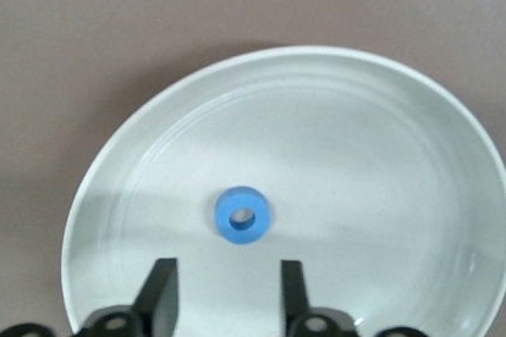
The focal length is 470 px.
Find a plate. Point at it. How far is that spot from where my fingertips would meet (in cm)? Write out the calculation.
Where the fingertips would meet: at (231, 288), depth ≈ 16.4 cm
Plate: at (383, 181), depth ≈ 21.9 cm
Forward = object depth - fingertip depth = 21.9 - 16.4 = 5.5 cm
Right of the fingertips ≈ 6.7 cm
Down from the fingertips ≈ -3.0 cm
Distance = sqrt(forward^2 + right^2 + down^2) = sqrt(5.5^2 + 6.7^2 + (-3.0)^2) = 9.2 cm
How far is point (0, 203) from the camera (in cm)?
20.7
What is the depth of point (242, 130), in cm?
20.4
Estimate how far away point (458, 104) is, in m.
0.190
